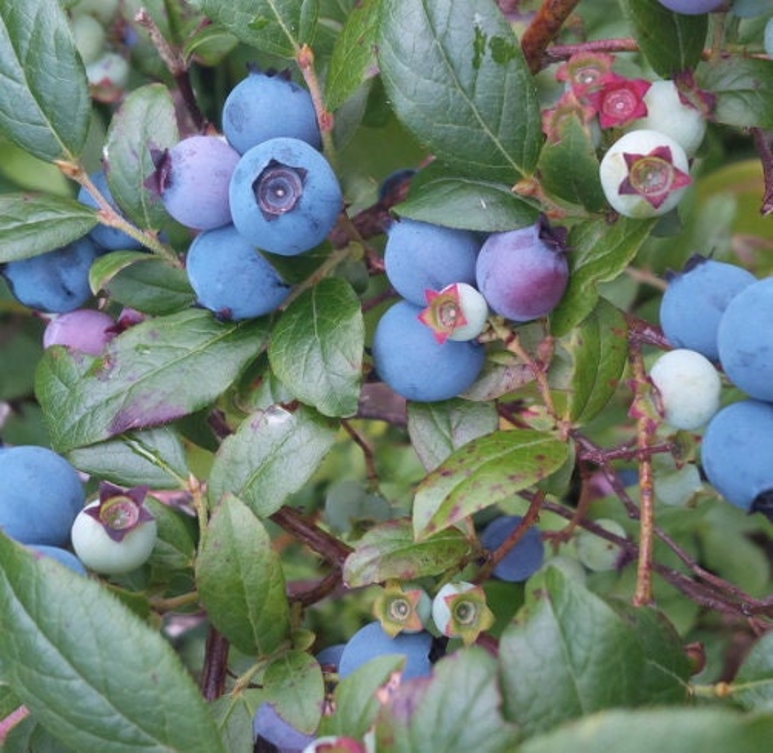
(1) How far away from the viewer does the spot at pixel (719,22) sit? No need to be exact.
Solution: 164 millimeters from the camera.
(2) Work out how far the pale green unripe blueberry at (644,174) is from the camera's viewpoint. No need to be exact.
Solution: It's about 150 millimeters away.
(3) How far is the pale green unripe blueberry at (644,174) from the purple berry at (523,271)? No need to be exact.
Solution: About 14 millimeters, straight-line.
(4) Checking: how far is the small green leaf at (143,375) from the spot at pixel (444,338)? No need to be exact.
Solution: It comes to 32 millimeters.
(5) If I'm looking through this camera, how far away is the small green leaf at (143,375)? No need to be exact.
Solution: I'd estimate 166 millimeters.
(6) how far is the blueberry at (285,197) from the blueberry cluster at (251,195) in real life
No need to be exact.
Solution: Roughly 3 millimeters in a straight line.
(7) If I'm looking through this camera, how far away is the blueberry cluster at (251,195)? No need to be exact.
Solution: 155 millimeters.
